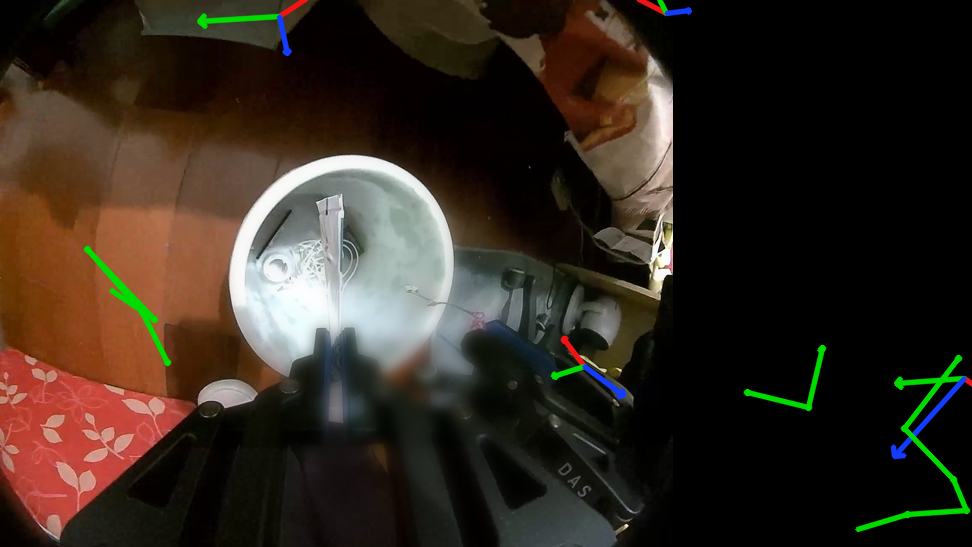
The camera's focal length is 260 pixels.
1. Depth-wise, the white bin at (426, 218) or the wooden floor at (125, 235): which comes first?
the white bin
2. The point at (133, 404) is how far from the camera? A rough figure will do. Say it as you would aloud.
twenty-eight centimetres
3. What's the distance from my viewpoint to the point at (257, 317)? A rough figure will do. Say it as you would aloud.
twenty centimetres
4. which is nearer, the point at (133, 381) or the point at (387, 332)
the point at (387, 332)
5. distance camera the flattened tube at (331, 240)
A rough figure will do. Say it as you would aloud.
twelve centimetres
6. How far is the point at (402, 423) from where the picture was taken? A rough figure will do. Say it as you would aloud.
six centimetres
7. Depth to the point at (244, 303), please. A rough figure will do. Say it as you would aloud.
seventeen centimetres
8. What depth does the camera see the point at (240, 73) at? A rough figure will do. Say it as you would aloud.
twenty-seven centimetres
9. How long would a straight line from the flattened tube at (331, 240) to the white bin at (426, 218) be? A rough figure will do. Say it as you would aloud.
twelve centimetres
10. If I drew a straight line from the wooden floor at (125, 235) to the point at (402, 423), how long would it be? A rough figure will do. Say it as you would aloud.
thirty-eight centimetres
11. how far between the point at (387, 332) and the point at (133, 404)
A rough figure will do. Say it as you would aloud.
forty centimetres
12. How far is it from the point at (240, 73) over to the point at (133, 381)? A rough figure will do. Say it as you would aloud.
fifty centimetres
